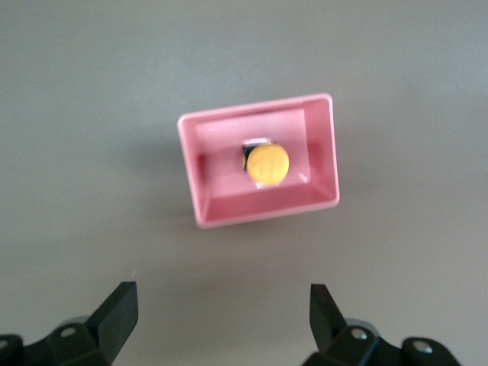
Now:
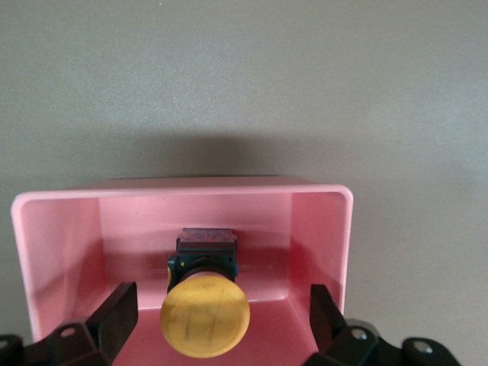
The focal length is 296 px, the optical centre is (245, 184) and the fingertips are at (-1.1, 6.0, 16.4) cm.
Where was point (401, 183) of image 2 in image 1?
[370, 100]
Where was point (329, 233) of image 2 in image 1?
[324, 125]
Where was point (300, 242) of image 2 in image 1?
[312, 141]
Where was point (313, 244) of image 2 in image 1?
[317, 137]
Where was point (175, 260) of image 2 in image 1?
[245, 149]
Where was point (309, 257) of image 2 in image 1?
[317, 148]
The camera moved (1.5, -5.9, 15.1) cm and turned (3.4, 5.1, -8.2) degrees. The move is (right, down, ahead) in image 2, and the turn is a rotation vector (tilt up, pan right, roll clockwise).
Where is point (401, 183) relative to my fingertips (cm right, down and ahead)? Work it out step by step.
Match in image 1: (370, 100)
Lens distortion: small
Corrected for the turn = (370, 100) rotated by (-3.4, -5.1, 8.2) degrees = (348, 137)
Parallax in x = 348 - 401 = -53 px
Pixels from centre = 348 - 245 = 103 px
Depth = (focal length · move right - pixels from centre · move ahead) / parallax = (296 · 1.5 - 103 · 15.1) / (-53) = (444 - 1555.3) / (-53) = -1111.3 / (-53) = 21.0 cm
Right of the camera = (x - centre x) · depth / focal length = (401 - 245) · 21.0 / 296 = 11.1 cm
Down from the camera = (y - centre y) · depth / focal length = (183 - 184) · 21.0 / 296 = -0.1 cm
From the fingertips = (right, down, depth) - fingertips = (11.1, -0.1, 21.0) - (-1.1, 6.0, 16.4) = (12.2, -6.1, 4.6) cm
Between the fingers? no
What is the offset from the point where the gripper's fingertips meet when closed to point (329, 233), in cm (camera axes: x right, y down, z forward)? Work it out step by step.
Match in image 1: (324, 125)
Lens distortion: small
Corrected for the turn = (324, 125) rotated by (-3.4, -5.1, 8.2) degrees = (302, 154)
Parallax in y = 154 - 233 = -79 px
Pixels from centre = 154 - 184 = -30 px
Depth = (focal length · move down - pixels from centre · move ahead) / parallax = (296 · (-5.9) - (-30) · 15.1) / (-79) = (-1746.4 - (-453)) / (-79) = -1293.4 / (-79) = 16.4 cm
Right of the camera = (x - centre x) · depth / focal length = (329 - 245) · 16.4 / 296 = 4.7 cm
Down from the camera = (y - centre y) · depth / focal length = (233 - 184) · 16.4 / 296 = 2.7 cm
From the fingertips = (right, down, depth) - fingertips = (4.7, 2.7, 16.4) - (-1.1, 6.0, 16.4) = (5.8, -3.3, 0.0) cm
Between the fingers? no
